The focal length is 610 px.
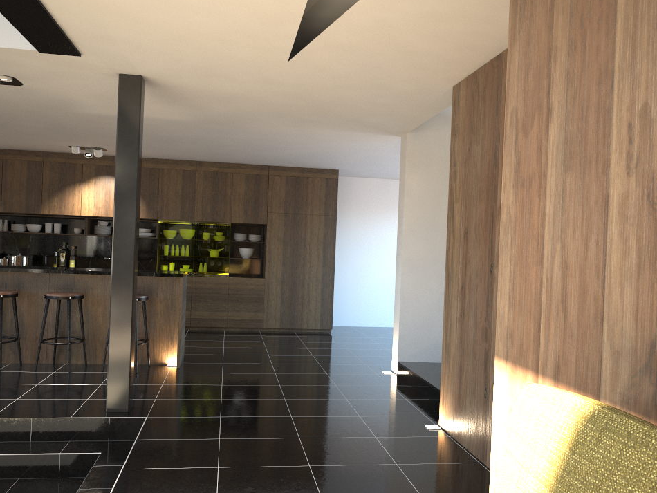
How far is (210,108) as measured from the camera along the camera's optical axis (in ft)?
19.6

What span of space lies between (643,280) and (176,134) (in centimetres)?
681

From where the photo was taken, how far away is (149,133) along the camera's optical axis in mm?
7510

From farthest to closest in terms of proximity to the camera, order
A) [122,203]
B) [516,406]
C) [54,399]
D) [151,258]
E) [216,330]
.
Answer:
[151,258]
[216,330]
[54,399]
[122,203]
[516,406]

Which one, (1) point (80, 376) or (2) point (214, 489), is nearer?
(2) point (214, 489)

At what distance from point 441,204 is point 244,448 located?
375 centimetres

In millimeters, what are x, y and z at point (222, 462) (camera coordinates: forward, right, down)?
(3842, -668, 1357)

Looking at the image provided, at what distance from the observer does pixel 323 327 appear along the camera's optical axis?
10084 mm

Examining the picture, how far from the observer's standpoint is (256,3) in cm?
337

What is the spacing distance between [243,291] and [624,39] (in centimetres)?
877

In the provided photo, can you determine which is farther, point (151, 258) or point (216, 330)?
point (151, 258)

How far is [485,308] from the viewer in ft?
13.4

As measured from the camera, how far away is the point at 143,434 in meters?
4.34

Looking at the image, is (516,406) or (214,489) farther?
(214,489)

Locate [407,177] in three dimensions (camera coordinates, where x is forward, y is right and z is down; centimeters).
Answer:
(683, 88, -77)

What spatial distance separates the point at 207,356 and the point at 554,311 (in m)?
6.30

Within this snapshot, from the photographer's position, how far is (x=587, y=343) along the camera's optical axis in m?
1.53

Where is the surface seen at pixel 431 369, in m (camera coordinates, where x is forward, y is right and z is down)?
(6.40, 1.08, 1.29)

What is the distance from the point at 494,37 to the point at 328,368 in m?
4.37

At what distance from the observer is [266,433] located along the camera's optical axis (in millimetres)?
4484

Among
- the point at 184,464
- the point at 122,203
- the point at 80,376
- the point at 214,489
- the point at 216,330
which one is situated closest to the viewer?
the point at 214,489

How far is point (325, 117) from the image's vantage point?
6206 mm

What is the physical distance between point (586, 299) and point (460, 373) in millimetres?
3034
